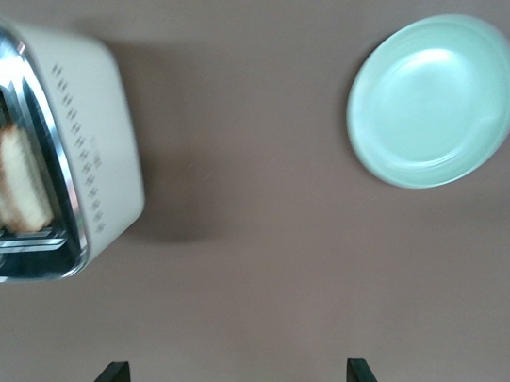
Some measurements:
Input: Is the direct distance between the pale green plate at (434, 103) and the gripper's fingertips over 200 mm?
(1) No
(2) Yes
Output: (2) Yes
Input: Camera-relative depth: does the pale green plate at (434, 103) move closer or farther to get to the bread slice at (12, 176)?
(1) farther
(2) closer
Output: (2) closer
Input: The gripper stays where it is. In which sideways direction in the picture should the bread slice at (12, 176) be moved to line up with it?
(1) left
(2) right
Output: (2) right
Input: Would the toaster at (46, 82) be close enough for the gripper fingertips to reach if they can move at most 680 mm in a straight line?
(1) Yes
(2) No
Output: (1) Yes
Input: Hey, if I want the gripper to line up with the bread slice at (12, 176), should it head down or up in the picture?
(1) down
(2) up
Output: (2) up
